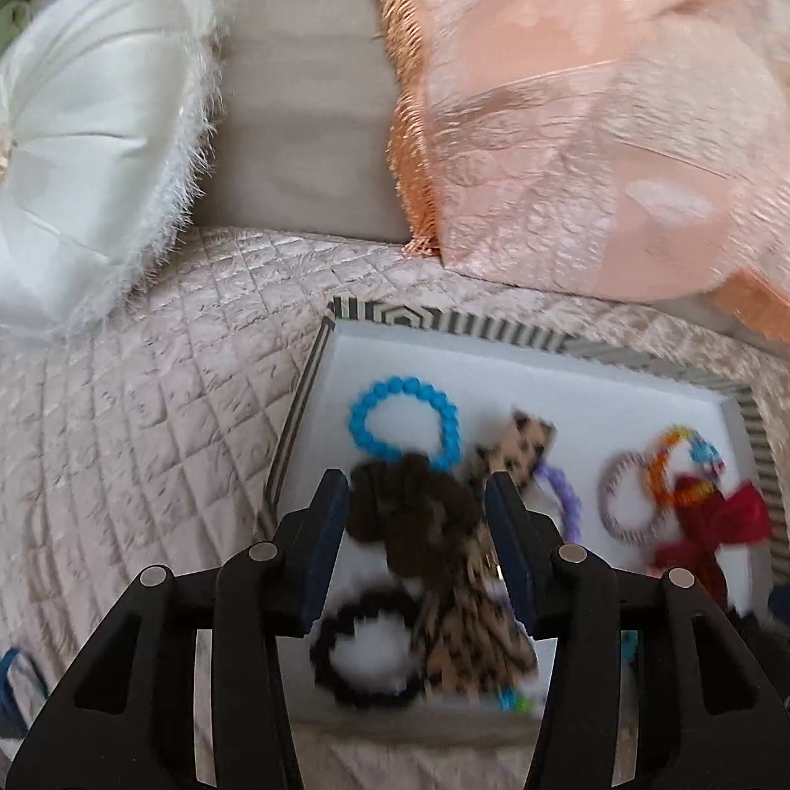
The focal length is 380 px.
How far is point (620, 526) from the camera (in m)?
0.191
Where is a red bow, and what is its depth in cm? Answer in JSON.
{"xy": [716, 521], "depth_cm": 17.4}
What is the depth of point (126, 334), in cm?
24.1
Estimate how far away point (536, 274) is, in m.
0.289
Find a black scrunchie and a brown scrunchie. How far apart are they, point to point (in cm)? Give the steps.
Black scrunchie: pixel (376, 602), depth ~ 15.6 cm
Brown scrunchie: pixel (411, 507), depth ~ 16.2 cm
Gap in the image plane ~ 4.9 cm
Depth gap = 16.2 - 15.6 = 0.6 cm
Total distance = sqrt(gap in the image plane**2 + depth gap**2) = sqrt(4.9**2 + 0.6**2) = 4.9 cm
